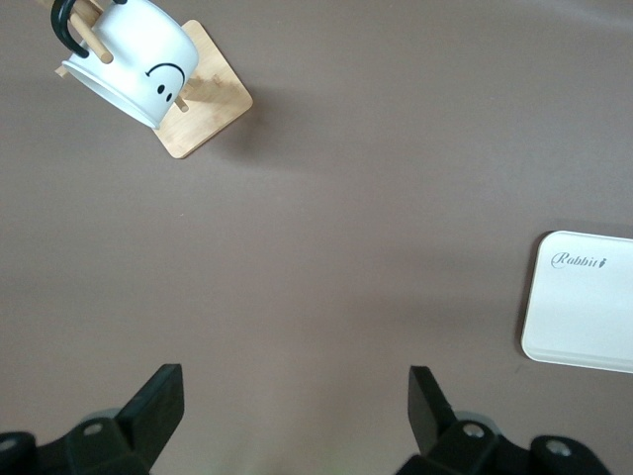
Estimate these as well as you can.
Using only one horizontal arrow key, which one, right or left, walks a crosshair from the white cup onto the black loop handle?
Left.
If something is placed just left of the white cup in the picture, is it on the side of the white cup that faces the black loop handle?
Yes.
